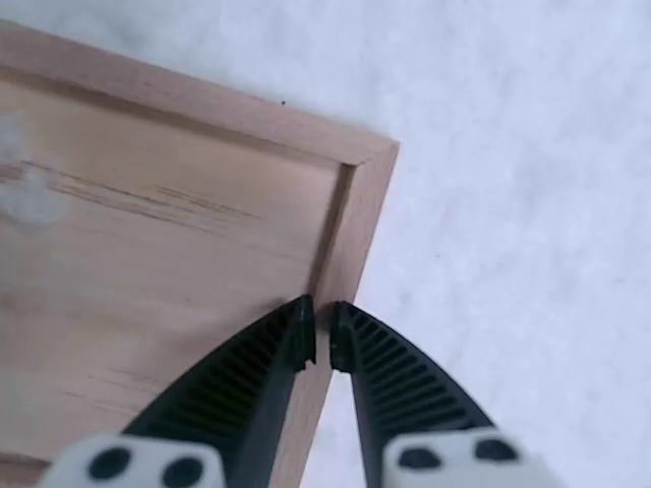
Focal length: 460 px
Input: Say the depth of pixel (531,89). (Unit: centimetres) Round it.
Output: Close to 14 cm.
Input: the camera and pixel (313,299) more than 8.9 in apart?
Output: no
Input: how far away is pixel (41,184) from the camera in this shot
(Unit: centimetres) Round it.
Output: Pixel (41,184) sits about 12 cm away.
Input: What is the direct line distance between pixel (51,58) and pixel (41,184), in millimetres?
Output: Best guess: 33 mm.
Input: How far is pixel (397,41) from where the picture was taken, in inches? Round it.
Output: Looks like 5 in.
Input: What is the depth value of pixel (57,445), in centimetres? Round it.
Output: Roughly 14 cm from the viewpoint.
